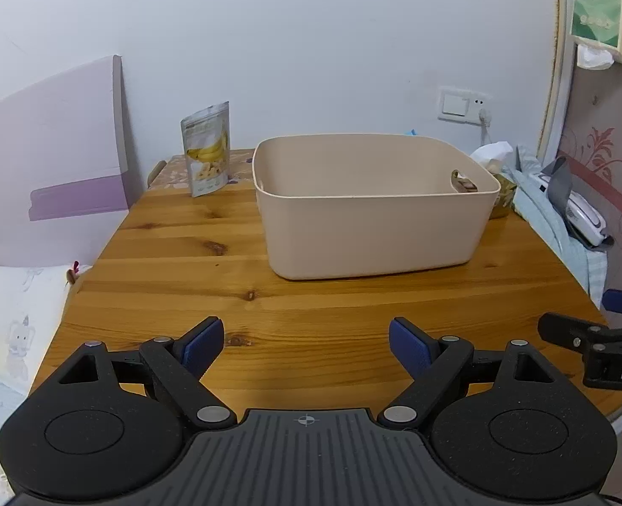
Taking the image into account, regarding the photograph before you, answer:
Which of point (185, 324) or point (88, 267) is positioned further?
point (88, 267)

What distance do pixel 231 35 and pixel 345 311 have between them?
630mm

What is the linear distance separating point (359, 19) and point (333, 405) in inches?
28.80

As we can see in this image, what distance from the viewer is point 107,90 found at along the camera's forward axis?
54.6 cm

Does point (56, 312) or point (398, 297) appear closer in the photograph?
point (398, 297)

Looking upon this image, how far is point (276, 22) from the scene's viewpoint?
560 mm

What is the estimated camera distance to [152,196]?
0.55 meters

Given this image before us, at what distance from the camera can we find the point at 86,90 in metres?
0.54

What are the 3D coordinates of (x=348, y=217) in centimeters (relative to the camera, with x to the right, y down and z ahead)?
(3.7, -3.4, 30.4)

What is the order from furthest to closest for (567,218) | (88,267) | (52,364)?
(88,267) > (567,218) > (52,364)

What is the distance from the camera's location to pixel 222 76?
626mm

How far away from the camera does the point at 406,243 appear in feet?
1.11

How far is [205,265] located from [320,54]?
21.15 inches

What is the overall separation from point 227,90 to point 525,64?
0.81 meters

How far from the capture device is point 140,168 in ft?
2.41

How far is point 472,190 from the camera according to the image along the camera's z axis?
0.41 m

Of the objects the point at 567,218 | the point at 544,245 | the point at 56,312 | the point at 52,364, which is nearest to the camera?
the point at 52,364

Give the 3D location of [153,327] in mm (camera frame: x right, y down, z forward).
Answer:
(-173, 83, 312)

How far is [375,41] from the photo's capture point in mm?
600

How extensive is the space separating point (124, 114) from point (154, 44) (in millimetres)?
193

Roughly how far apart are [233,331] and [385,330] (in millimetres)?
158

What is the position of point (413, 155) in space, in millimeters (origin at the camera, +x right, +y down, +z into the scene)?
(168, -158, 481)

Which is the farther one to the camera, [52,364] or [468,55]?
[468,55]
